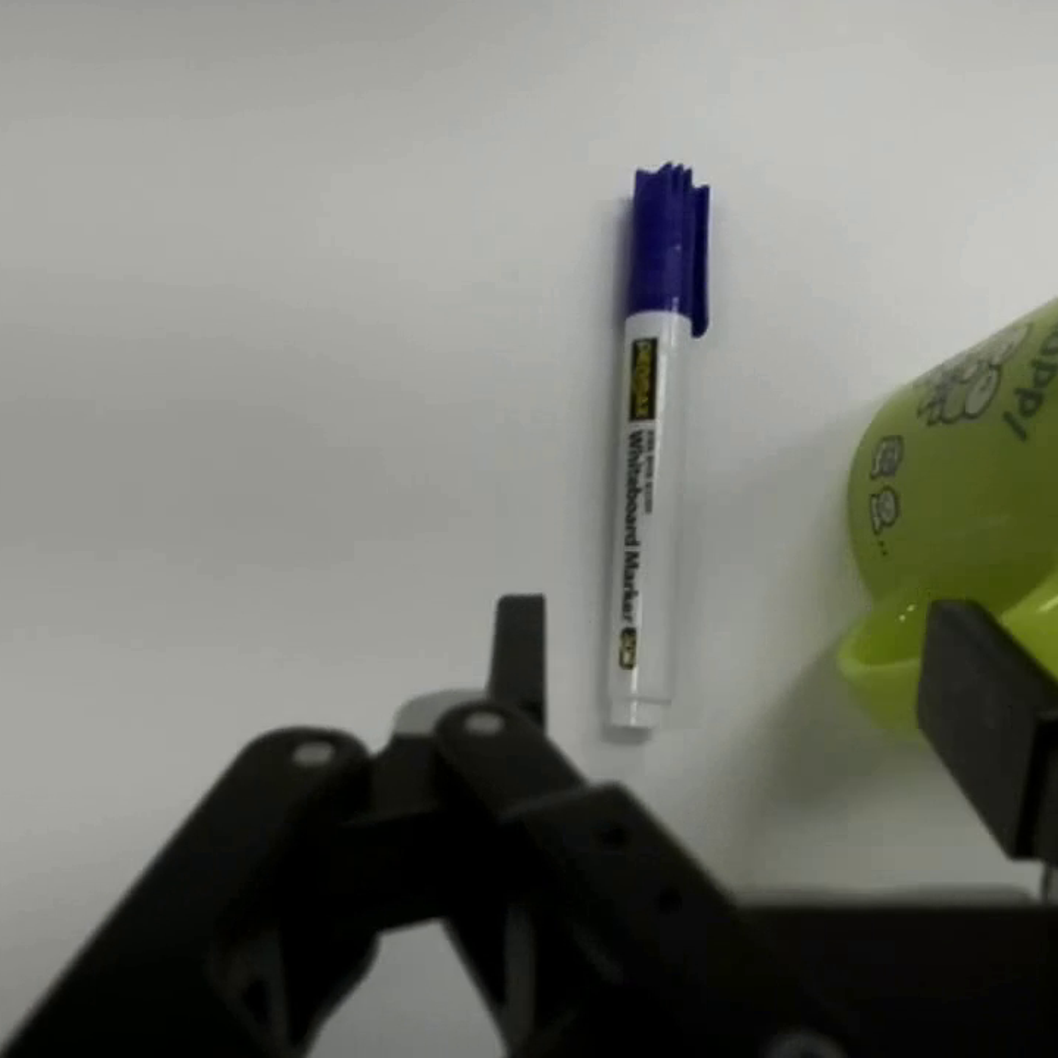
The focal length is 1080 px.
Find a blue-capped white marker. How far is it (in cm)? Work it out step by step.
Pixel: (669, 321)
Edge pixels: (632, 727), (678, 166)
Apparent size = √((678 − 632)² + (727 − 166)²) = 563 px
Physical size ≈ 13.0 cm
Distance = focal length × physical size / apparent size = 1080 × 13.0 / 563 = 24.9 cm
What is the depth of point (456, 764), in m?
0.116
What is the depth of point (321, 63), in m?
0.248
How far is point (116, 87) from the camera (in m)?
0.236
